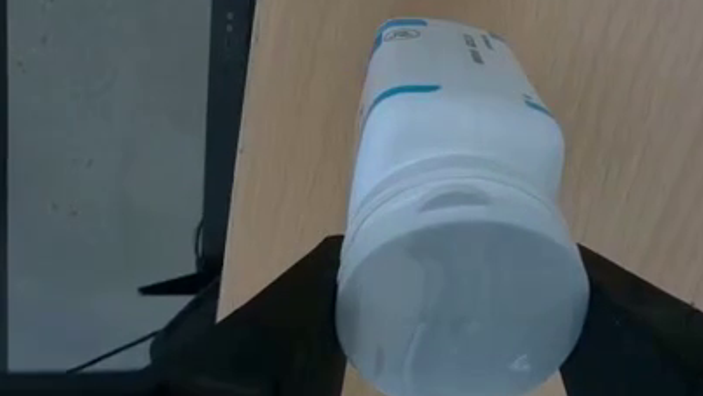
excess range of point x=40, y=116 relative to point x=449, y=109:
1.3 m.
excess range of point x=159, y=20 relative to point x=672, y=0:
1.1 m.
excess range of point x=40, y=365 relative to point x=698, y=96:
1.5 m.
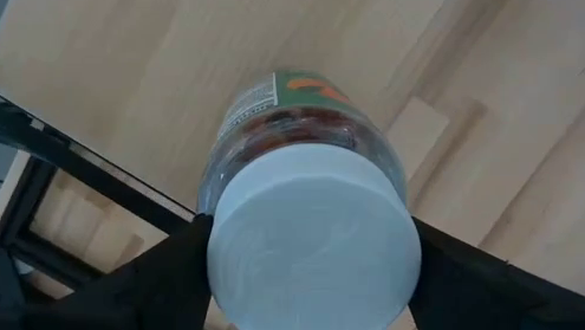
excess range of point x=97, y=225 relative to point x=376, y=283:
0.3 m.
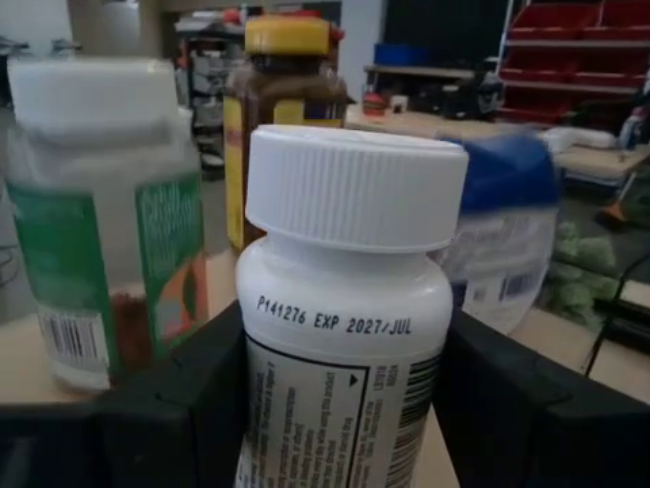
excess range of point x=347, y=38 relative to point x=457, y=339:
4.6 m.
